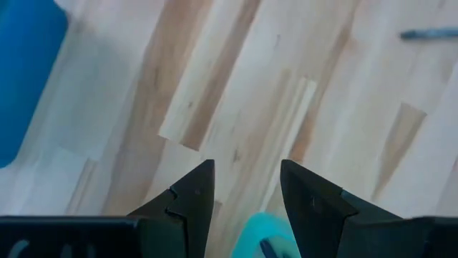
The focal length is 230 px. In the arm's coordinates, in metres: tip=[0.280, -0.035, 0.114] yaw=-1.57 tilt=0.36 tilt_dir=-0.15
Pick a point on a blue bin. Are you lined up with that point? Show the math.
Blue bin: at (25, 79)
Where the gripper would land: (233, 150)
Offset right in the image ≈ -0.183 m
Offset up in the image ≈ 0.065 m
Image right, in the arm's axes = (cos(yaw), sin(yaw)) = (cos(-1.57), sin(-1.57)) = (0.001, -1.000)
Image up, in the arm's axes = (-sin(yaw), cos(yaw)) = (1.000, 0.001)
Move = offset right × image right + offset up × image up = -0.183 × (0.001, -1.000) + 0.065 × (1.000, 0.001) = (0.065, 0.183) m
Goal = tip + move = (0.280, -0.035) + (0.065, 0.183) = (0.345, 0.148) m
Length of the move = √(0.065² + 0.183²) = 0.194 m
Lined up (within 0.02 m)? 0.194 ≥ 0.02, so no
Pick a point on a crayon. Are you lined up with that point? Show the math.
Crayon: at (429, 33)
Where the gripper would land: (233, 150)
Offset right in the image ≈ 0.211 m
Offset up in the image ≈ 0.125 m
Image right, in the arm's axes = (cos(yaw), sin(yaw)) = (cos(-1.57), sin(-1.57)) = (0.001, -1.000)
Image up, in the arm's axes = (-sin(yaw), cos(yaw)) = (1.000, 0.001)
Move = offset right × image right + offset up × image up = 0.211 × (0.001, -1.000) + 0.125 × (1.000, 0.001) = (0.125, -0.211) m
Goal = tip + move = (0.280, -0.035) + (0.125, -0.211) = (0.405, -0.246) m
Length of the move = √(0.125² + (-0.211)²) = 0.245 m
Lined up (within 0.02 m)? 0.245 ≥ 0.02, so no
